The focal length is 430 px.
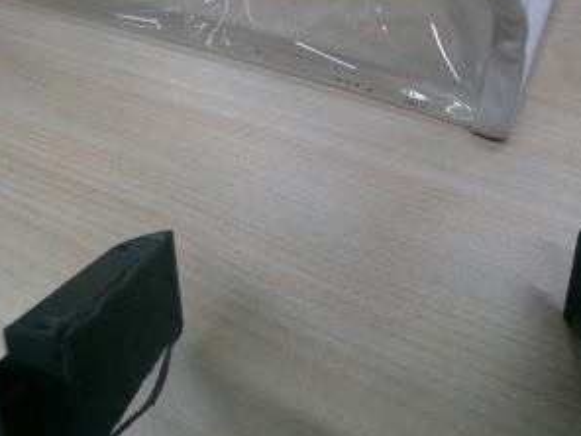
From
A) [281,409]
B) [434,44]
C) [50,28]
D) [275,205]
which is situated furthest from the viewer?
[50,28]

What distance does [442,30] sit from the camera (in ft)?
0.485

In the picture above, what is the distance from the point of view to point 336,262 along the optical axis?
0.112m

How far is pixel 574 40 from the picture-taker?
13.6 centimetres

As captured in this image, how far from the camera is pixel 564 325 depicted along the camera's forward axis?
0.094 meters

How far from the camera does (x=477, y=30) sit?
14.5cm

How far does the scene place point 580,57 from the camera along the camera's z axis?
0.432ft

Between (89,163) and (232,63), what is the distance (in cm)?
6.0

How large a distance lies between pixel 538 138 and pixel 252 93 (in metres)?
0.093

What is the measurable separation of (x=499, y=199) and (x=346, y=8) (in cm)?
9.6

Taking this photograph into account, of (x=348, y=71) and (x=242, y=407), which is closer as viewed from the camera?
(x=242, y=407)

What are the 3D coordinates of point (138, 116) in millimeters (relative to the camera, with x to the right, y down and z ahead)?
(-51, -34, 151)

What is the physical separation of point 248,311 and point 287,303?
10mm

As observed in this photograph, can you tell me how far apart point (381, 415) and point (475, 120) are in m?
0.088

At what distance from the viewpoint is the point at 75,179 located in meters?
0.142

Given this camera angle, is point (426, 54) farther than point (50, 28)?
No

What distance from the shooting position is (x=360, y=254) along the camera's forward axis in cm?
11.2

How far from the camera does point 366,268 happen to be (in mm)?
110

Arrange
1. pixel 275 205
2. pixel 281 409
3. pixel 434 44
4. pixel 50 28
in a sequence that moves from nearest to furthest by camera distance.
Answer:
pixel 281 409 < pixel 275 205 < pixel 434 44 < pixel 50 28

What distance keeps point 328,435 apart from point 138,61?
0.472ft

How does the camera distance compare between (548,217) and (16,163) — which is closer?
(548,217)

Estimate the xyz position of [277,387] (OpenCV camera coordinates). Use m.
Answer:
(-0.003, 0.039, 0.099)

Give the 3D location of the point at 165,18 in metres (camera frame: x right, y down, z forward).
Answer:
(-0.049, -0.080, 0.176)
